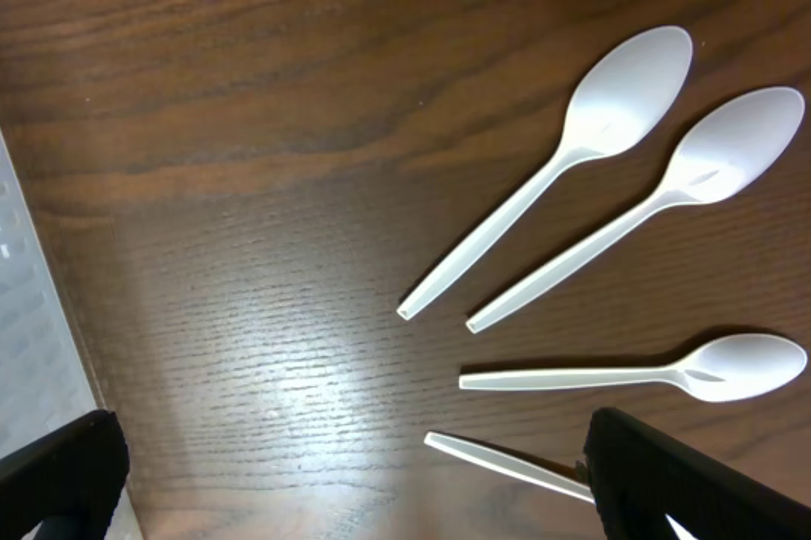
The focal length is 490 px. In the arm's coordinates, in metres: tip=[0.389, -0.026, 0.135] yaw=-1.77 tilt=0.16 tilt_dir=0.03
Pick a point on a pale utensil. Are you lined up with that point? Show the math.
Pale utensil: at (745, 364)
Going straight down, the gripper lands at: (358, 260)
Gap right in the image ≈ 0.188 m
Gap up in the image ≈ -0.048 m
Image right, in the arm's axes = (cos(yaw), sin(yaw)) = (cos(-1.77), sin(-1.77)) = (-0.198, -0.980)
Image up, in the arm's axes = (-sin(yaw), cos(yaw)) = (0.980, -0.198)
Move = gap right * image right + gap up * image up = 0.188 * (-0.198, -0.980) + (-0.048) * (0.980, -0.198) = (-0.084, -0.175) m
Goal = tip + move = (0.389, -0.026) + (-0.084, -0.175) = (0.305, -0.201) m
Length of the move = sqrt((-0.084)^2 + (-0.175)^2) = 0.194 m
Lined up (within 0.02 m)? 0.194 >= 0.02, so no
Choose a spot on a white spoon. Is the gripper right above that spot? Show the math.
White spoon: at (624, 97)
Going straight down, the gripper lands at: (358, 260)
Gap right in the image ≈ 0.109 m
Gap up in the image ≈ 0.074 m
Image right, in the arm's axes = (cos(yaw), sin(yaw)) = (cos(-1.77), sin(-1.77)) = (-0.198, -0.980)
Image up, in the arm's axes = (-sin(yaw), cos(yaw)) = (0.980, -0.198)
Move = gap right * image right + gap up * image up = 0.109 * (-0.198, -0.980) + 0.074 * (0.980, -0.198) = (0.051, -0.121) m
Goal = tip + move = (0.389, -0.026) + (0.051, -0.121) = (0.440, -0.147) m
Length of the move = sqrt(0.051^2 + (-0.121)^2) = 0.131 m
Lined up (within 0.02 m)? 0.131 >= 0.02, so no
